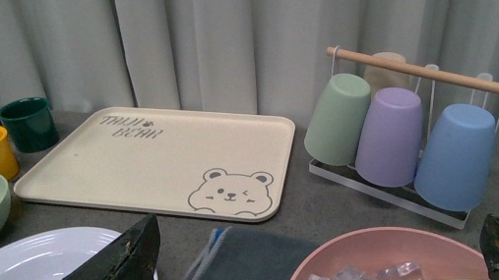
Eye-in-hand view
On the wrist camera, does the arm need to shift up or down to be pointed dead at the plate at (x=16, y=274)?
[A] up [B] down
B
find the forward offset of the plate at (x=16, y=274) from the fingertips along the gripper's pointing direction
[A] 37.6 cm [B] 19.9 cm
B
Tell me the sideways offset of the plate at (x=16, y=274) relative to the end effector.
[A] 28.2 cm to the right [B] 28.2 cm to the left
B
